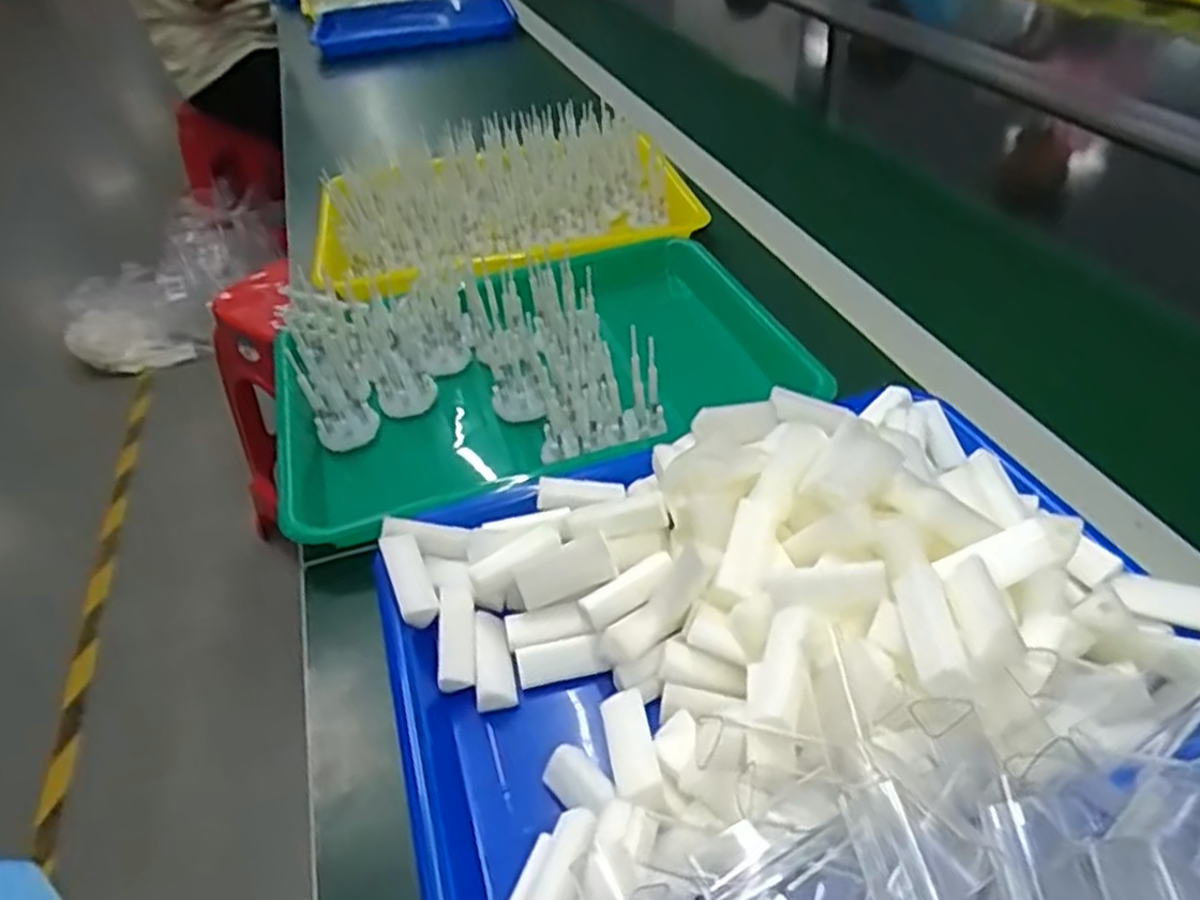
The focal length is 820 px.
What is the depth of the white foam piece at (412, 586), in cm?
39.4
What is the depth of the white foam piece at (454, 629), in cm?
37.8
